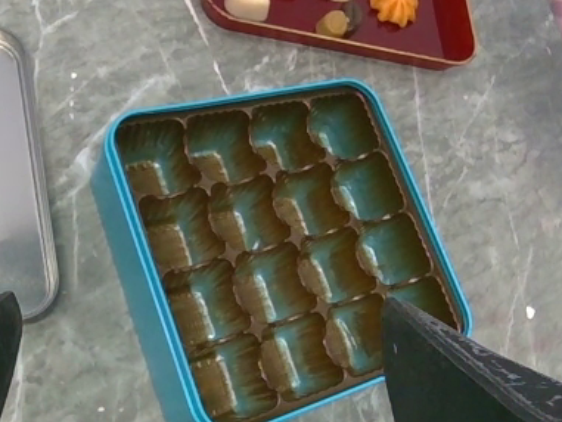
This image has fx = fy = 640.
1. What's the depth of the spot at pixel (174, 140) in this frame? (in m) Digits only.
0.374
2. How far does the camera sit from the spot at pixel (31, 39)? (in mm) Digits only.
400
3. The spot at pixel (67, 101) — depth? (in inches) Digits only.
15.6
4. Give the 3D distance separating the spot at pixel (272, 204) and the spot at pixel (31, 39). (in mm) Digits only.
188
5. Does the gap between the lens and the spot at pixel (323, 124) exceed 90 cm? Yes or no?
no
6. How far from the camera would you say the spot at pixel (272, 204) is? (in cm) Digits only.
39.6
